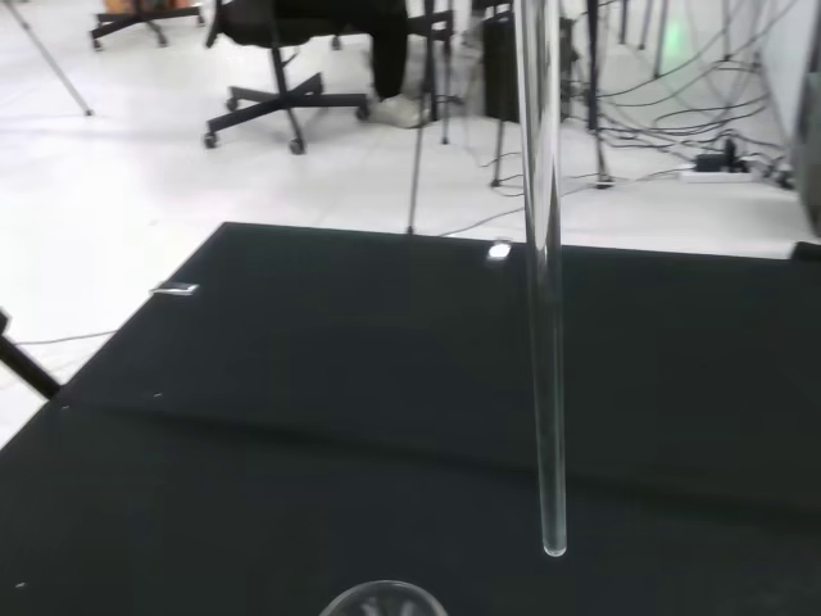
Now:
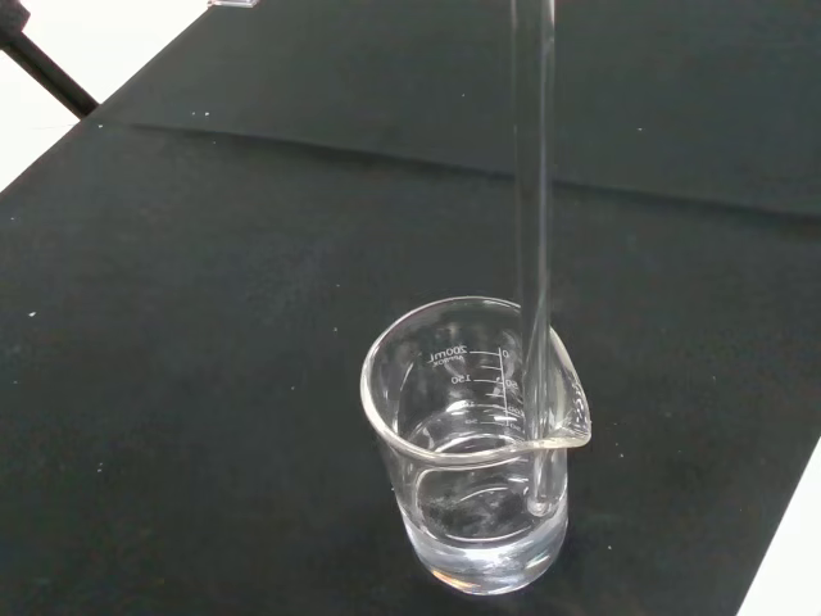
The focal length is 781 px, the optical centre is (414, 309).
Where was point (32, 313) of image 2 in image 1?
[19, 586]
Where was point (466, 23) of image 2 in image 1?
[365, 315]
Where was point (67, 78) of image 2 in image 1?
[35, 366]
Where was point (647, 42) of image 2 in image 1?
[499, 335]
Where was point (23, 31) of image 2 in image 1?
[3, 334]
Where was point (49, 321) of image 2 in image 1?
[34, 593]
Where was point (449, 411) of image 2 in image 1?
out of view
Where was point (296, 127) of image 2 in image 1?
[234, 407]
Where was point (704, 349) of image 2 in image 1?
[548, 592]
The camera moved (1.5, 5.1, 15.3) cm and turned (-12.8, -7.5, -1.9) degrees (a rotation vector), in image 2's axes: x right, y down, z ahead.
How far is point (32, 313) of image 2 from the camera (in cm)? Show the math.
Same point in image 1: (19, 586)
Lens distortion: small
Without the rotation = (19, 586) rotated by (12.8, 7.5, 1.9) degrees = (150, 382)
Parallax in x = 150 − 32 = 118 px
Pixels from centre = 150 − 414 = -264 px
Depth = (focal length × move right − pixels from centre × move ahead) / parallax = (781 × 1.5 − (-264) × 15.3) / 118 = (1171.5 − (-4039.2)) / 118 = 5210.7 / 118 = 44.2 cm
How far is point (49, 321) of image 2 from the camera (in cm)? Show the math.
Same point in image 1: (34, 593)
Lens distortion: small
Without the rotation = (34, 593) rotated by (12.8, 7.5, 1.9) degrees = (164, 388)
Parallax in x = 164 − 49 = 115 px
Pixels from centre = 164 − 414 = -250 px
Depth = (focal length × move right − pixels from centre × move ahead) / parallax = (781 × 1.5 − (-250) × 15.3) / 115 = (1171.5 − (-3825)) / 115 = 4996.5 / 115 = 43.4 cm
